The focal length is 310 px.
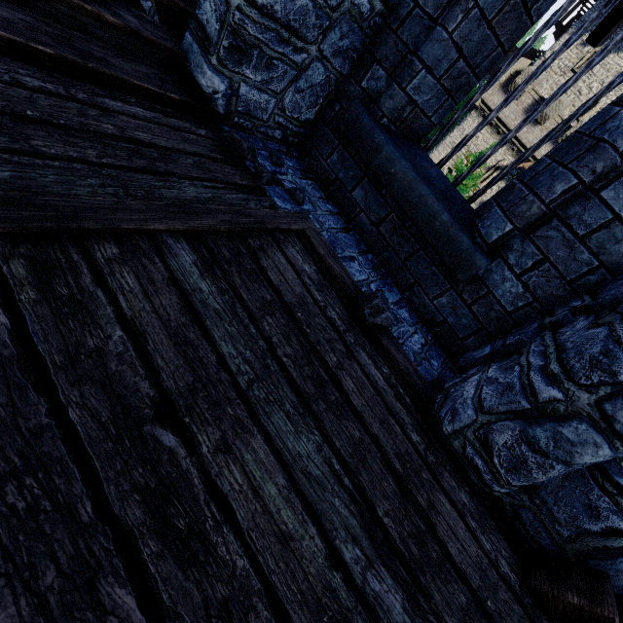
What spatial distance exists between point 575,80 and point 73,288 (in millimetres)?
3570

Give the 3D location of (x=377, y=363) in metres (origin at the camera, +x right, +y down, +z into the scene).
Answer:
(0.44, 0.35, 2.07)

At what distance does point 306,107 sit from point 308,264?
1848 mm

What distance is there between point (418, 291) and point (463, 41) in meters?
2.04

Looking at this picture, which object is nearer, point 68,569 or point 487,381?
point 68,569

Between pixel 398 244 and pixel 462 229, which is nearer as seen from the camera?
pixel 462 229

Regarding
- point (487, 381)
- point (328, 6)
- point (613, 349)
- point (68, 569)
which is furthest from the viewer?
point (328, 6)

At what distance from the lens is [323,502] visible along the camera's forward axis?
127 centimetres

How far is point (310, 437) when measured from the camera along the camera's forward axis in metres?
1.40

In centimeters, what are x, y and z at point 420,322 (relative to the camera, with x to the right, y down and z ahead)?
(106, 11, 305)

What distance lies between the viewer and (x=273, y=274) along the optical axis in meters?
1.89

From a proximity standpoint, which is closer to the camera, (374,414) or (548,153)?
(374,414)

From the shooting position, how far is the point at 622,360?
1.35m

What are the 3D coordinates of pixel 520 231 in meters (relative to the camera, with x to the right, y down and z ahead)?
(1.65, -0.63, 2.46)

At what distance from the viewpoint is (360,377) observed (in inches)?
73.9

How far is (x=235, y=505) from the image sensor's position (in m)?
1.06

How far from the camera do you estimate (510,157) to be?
27.3 meters

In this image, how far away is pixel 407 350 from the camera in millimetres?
2566

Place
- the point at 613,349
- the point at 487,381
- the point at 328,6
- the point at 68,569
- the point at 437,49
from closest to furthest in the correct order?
the point at 68,569, the point at 613,349, the point at 487,381, the point at 328,6, the point at 437,49

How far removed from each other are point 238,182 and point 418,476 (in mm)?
2328

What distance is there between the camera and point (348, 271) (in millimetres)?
2693

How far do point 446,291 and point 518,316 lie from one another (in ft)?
1.98

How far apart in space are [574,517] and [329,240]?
2471 millimetres
